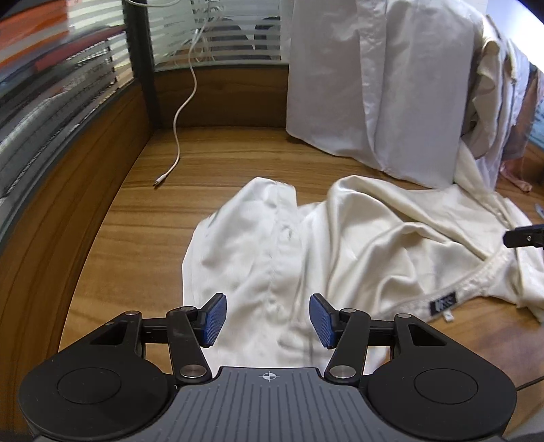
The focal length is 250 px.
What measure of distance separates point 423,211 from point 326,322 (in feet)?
1.069

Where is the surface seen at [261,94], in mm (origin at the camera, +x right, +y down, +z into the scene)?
(-17, -278, 443)

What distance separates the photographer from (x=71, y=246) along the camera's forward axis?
0.853 feet

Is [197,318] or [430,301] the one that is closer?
[197,318]

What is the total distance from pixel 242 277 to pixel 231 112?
1.194 feet

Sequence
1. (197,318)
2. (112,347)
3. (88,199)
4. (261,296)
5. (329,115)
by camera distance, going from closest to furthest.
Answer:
(112,347)
(197,318)
(261,296)
(88,199)
(329,115)

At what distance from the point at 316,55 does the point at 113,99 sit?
1.141ft

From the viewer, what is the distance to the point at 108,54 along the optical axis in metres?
0.297

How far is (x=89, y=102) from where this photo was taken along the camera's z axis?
0.279 meters

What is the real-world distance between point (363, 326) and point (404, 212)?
32.4cm

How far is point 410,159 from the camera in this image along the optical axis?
393 millimetres

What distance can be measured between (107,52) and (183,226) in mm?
361

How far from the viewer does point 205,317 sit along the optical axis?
9.9 centimetres

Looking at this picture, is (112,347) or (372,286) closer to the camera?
(112,347)

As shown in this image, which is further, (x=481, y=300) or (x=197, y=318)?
(x=481, y=300)

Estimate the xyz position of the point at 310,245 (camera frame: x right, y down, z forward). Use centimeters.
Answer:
(4.6, 1.1, 28.7)

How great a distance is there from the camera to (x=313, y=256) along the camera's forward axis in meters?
0.278

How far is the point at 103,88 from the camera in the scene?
0.303m

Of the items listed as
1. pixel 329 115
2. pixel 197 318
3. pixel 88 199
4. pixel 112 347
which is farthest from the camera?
pixel 329 115

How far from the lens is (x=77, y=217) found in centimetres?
27.1

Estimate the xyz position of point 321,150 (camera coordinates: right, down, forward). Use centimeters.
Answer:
(9.8, -16.3, 45.8)

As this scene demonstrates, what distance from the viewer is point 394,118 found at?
0.360 metres

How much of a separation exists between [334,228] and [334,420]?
27.5 cm
